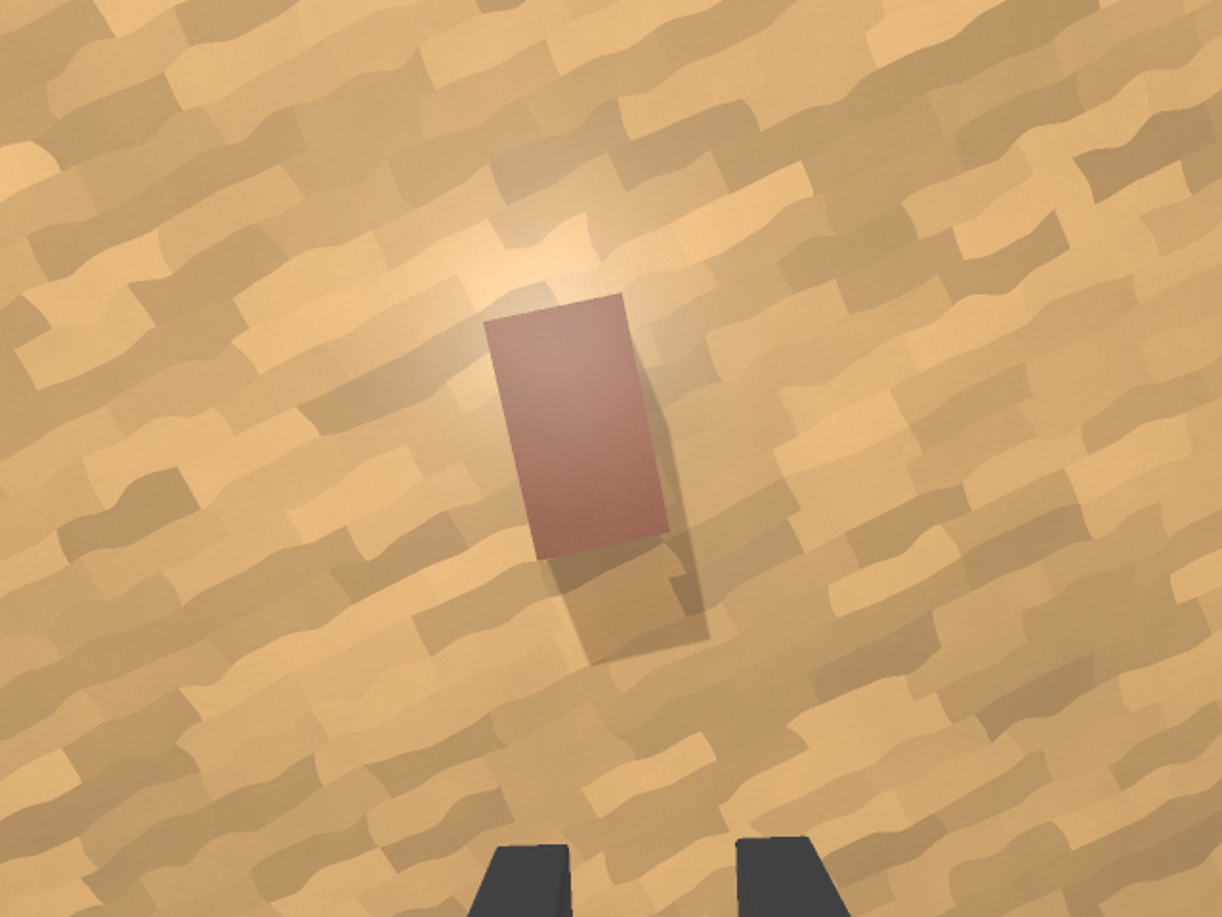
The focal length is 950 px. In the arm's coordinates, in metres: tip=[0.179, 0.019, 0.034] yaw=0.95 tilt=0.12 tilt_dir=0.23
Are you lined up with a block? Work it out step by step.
Block: pixel (577, 426)
Where the gripper would land: (606, 644)
Offset right in the picture ≈ -0.005 m
Offset up in the picture ≈ 0.055 m
Picture right, in the arm's axes = (cos(yaw), sin(yaw)) = (cos(0.95), sin(0.95)) = (0.582, 0.813)
Picture up, in the arm's axes = (-sin(yaw), cos(yaw)) = (-0.813, 0.582)
Move = offset right × picture right + offset up × picture up = -0.005 × (0.582, 0.813) + 0.055 × (-0.813, 0.582) = (-0.048, 0.028) m
New position = tip + move = (0.179, 0.019) + (-0.048, 0.028) = (0.131, 0.047) m
Distance to move = √((-0.048)² + 0.028²) = 0.056 m
Lined up (within 0.02 m)? 0.056 ≥ 0.02, so no
